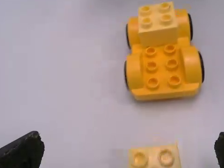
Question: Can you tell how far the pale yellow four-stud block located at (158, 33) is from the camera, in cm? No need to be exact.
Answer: 14 centimeters

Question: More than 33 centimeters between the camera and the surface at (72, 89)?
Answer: no

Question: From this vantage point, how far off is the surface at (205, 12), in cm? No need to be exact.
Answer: 19 centimeters

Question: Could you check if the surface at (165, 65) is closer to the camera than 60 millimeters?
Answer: no

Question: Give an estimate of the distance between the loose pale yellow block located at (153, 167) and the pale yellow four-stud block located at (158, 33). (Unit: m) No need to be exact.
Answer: 0.10 meters

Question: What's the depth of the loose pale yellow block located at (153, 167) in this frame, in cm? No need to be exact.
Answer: 11 centimeters

